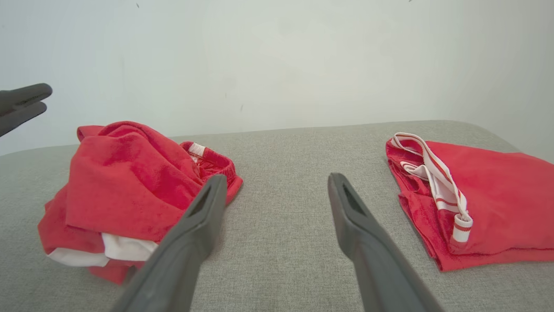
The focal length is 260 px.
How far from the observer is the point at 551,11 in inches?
19.04

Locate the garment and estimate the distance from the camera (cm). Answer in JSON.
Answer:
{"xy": [124, 186], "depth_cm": 19.4}

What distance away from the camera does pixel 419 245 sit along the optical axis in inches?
8.72

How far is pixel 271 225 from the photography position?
0.26 m

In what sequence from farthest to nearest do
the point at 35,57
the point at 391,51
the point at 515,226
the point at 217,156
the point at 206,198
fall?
the point at 35,57
the point at 391,51
the point at 217,156
the point at 515,226
the point at 206,198

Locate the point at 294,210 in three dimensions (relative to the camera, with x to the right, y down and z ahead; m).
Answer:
(0.019, 0.058, 0.272)

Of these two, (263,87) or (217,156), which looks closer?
(217,156)

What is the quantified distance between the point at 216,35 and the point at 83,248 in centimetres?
51.3

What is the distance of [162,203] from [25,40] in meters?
0.74

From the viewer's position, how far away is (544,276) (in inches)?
7.28

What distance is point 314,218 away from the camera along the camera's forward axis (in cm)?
26.0

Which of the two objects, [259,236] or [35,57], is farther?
[35,57]

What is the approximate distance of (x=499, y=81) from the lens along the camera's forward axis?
562 mm

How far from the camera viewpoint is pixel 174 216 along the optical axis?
0.657ft

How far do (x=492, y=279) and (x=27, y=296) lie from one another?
0.40m

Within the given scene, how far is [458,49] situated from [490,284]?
0.53 metres

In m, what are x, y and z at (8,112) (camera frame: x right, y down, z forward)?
(-0.192, -0.031, 0.184)

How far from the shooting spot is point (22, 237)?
0.28m
